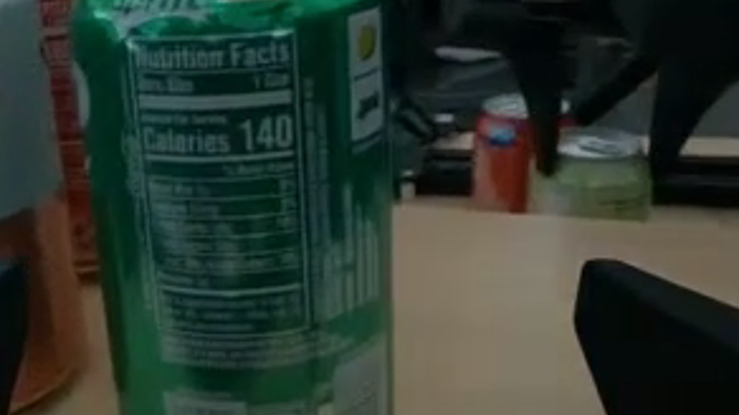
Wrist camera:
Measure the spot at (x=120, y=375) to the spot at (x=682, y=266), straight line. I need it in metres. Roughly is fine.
0.20 m

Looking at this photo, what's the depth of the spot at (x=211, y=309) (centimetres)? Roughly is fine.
16 cm

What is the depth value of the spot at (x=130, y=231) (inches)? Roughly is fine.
6 in

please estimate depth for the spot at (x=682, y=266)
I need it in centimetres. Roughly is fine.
30 cm

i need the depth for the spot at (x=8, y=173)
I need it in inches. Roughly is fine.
7 in

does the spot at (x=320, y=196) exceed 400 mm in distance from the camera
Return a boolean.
false

